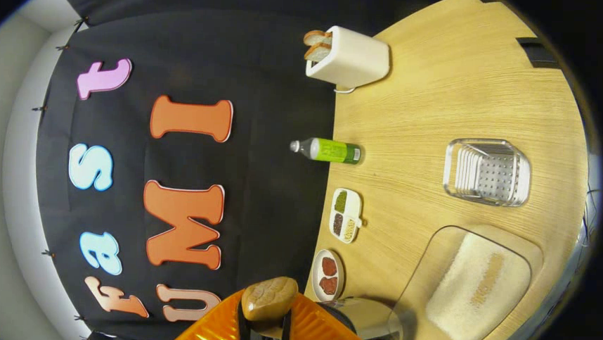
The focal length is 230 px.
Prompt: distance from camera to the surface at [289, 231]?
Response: Close to 840 millimeters.

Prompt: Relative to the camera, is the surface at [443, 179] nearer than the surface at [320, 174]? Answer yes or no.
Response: Yes

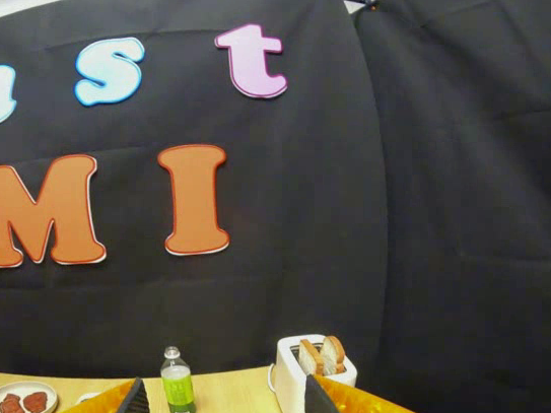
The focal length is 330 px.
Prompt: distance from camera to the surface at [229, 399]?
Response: Close to 623 millimeters.

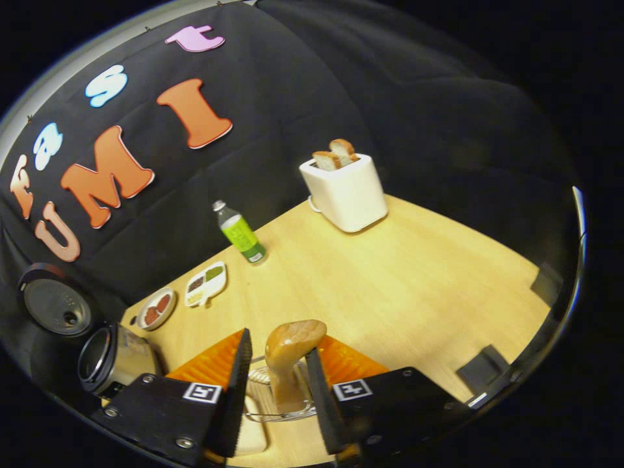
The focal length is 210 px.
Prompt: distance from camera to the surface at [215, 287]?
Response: Close to 488 millimeters.

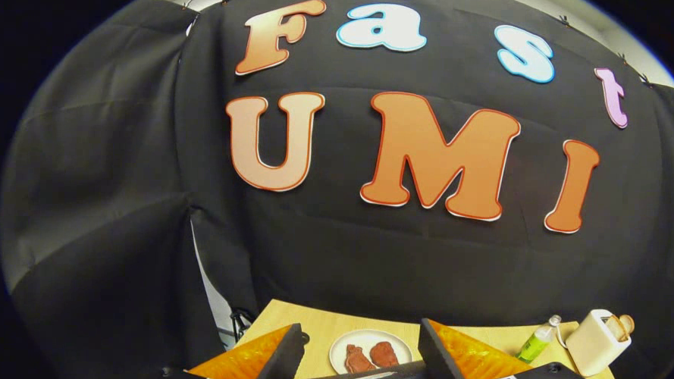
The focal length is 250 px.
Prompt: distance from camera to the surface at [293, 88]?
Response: Close to 606 millimeters.

